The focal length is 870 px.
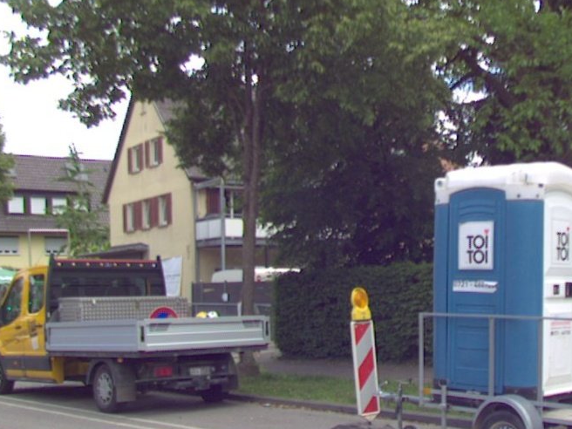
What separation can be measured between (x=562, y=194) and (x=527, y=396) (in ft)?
6.12

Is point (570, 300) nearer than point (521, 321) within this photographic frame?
No

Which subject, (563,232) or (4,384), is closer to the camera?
(563,232)

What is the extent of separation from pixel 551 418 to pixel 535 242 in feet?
5.05

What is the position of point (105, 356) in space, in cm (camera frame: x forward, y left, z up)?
(1206, 246, -190)

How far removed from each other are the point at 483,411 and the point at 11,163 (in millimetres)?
26438

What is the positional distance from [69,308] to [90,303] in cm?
33

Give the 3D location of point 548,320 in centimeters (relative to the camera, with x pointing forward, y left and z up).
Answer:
(771, -239, -93)

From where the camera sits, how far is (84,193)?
67.5m

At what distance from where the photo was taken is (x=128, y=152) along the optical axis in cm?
4359

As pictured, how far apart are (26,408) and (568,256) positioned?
9.13 m

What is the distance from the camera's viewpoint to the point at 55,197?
64.0 meters

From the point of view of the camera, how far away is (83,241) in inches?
2307

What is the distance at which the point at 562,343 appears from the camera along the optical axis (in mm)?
7851

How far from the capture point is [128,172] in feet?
143

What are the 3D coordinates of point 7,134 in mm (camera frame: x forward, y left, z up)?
(32070, 9775, 2657)

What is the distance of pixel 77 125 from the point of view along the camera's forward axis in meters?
15.9

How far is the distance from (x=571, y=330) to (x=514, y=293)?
2.50 ft

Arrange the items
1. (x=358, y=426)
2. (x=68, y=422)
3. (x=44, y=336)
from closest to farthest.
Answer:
(x=358, y=426) < (x=68, y=422) < (x=44, y=336)

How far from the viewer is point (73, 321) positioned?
13.3m

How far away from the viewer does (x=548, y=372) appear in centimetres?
740

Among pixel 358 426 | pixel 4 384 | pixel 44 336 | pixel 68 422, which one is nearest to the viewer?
pixel 358 426

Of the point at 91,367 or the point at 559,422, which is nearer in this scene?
the point at 559,422
